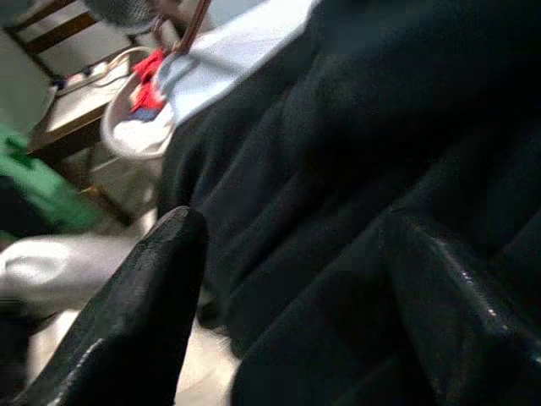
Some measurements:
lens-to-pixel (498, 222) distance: 98 mm
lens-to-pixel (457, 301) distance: 65 mm
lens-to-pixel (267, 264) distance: 129 mm
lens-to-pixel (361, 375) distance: 100 mm
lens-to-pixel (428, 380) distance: 83 mm
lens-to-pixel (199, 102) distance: 253 mm
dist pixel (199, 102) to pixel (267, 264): 166 mm
